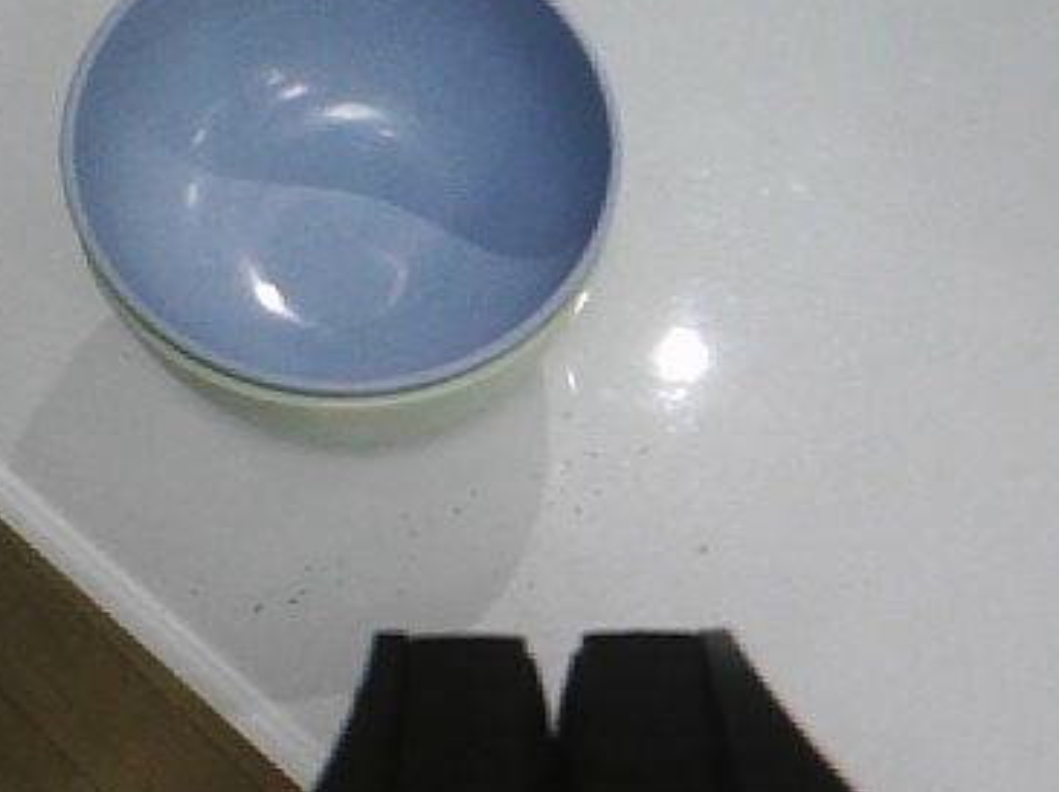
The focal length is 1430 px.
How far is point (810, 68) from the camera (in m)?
0.473
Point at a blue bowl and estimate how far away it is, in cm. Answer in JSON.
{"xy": [340, 140], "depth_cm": 40.6}
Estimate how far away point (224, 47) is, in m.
0.381
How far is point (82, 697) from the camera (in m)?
1.110
